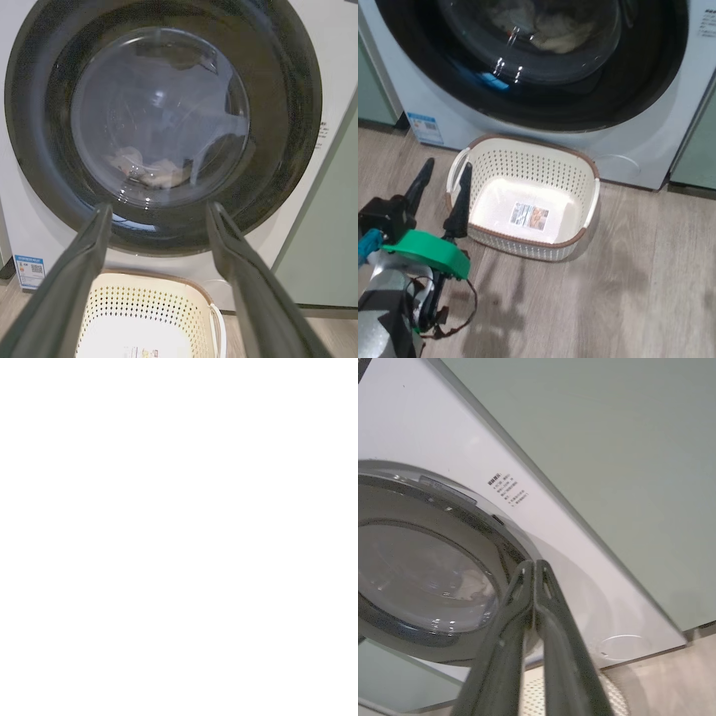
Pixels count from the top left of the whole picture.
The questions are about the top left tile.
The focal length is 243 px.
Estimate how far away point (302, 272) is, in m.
0.544
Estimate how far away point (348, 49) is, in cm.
32.6
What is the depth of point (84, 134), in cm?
41.3
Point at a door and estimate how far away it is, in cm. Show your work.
Pixel: (41, 149)
Edges: (8, 128), (318, 128)
Size in the image = 318 - 8 = 310 px
Physical size ≈ 45.3 cm
Distance = focal length * physical size / size in the image = 243 * 45.3 / 310 = 35.5 cm
